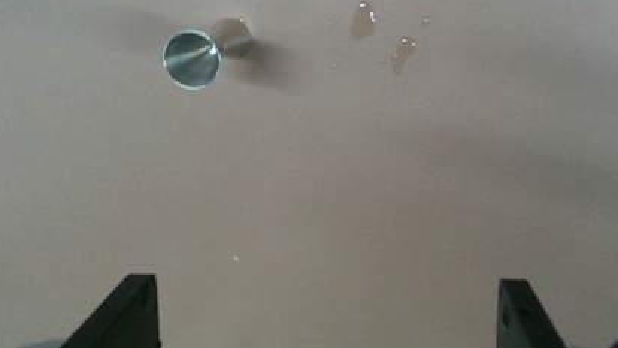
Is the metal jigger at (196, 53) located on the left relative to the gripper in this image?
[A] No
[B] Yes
B
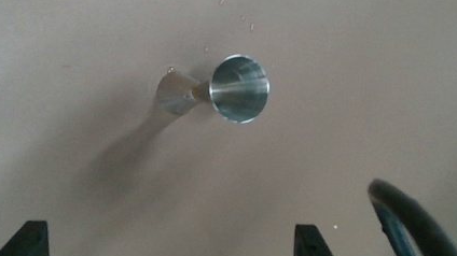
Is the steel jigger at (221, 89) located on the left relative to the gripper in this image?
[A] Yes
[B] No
B
